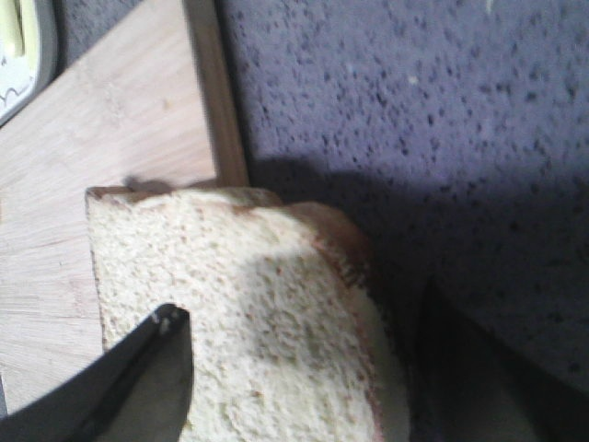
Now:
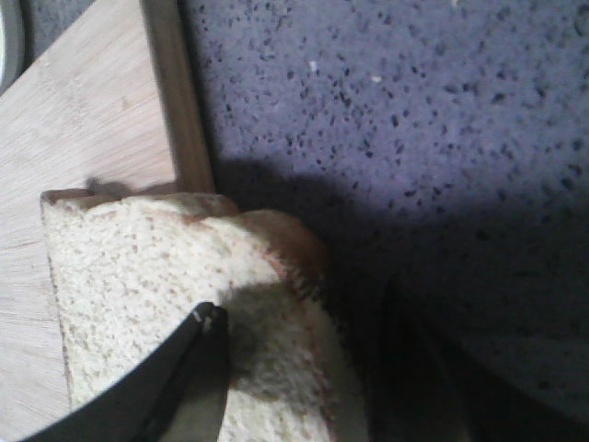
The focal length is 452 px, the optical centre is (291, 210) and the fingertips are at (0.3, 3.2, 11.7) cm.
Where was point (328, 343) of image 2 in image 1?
[373, 329]
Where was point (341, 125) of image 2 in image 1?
[378, 124]
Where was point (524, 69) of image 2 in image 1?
[555, 70]
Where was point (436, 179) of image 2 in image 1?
[471, 174]
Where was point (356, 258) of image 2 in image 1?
[391, 251]
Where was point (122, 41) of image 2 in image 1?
[164, 45]
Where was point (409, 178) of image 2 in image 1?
[445, 174]
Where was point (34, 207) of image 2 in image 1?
[65, 207]
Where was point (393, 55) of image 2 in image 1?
[429, 58]
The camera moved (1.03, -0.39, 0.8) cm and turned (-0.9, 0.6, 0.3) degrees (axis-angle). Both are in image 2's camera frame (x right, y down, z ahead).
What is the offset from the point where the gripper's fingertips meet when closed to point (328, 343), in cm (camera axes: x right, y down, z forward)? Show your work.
Same point in image 1: (373, 329)
Lens distortion: small
With the camera's turn undone = (373, 329) rotated by (0.9, -0.6, -0.3) degrees = (368, 321)
Parallax in x = 368 - 328 = 40 px
Pixels from centre = 368 - 291 = 77 px
Depth = (focal length · move right - pixels from centre · move ahead) / parallax = (452 · 1.03 - 77 · 0.8) / 40 = (465.56 - 61.6) / 40 = 403.96 / 40 = 10.1 cm
Right of the camera = (x - centre x) · depth / focal length = (328 - 291) · 10.1 / 452 = 0.8 cm
Down from the camera = (y - centre y) · depth / focal length = (343 - 210) · 10.1 / 452 = 3.0 cm
From the fingertips = (right, down, depth) - fingertips = (0.8, 3.0, 10.1) - (0.3, 3.2, 11.7) = (0.5, -0.2, -1.6) cm
Between the fingers? yes
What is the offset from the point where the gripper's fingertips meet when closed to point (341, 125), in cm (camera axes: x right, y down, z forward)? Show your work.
Same point in image 1: (378, 124)
Lens distortion: small
With the camera's turn undone = (378, 124) rotated by (0.9, -0.6, -0.3) degrees = (373, 116)
Parallax in x = 373 - 341 = 32 px
Pixels from centre = 373 - 291 = 82 px
Depth = (focal length · move right - pixels from centre · move ahead) / parallax = (452 · 1.03 - 82 · 0.8) / 32 = (465.56 - 65.6) / 32 = 399.96 / 32 = 12.5 cm
Right of the camera = (x - centre x) · depth / focal length = (341 - 291) · 12.5 / 452 = 1.4 cm
Down from the camera = (y - centre y) · depth / focal length = (125 - 210) · 12.5 / 452 = -2.4 cm
From the fingertips = (right, down, depth) - fingertips = (1.4, -2.4, 12.5) - (0.3, 3.2, 11.7) = (1.1, -5.6, 0.8) cm
Between the fingers? no
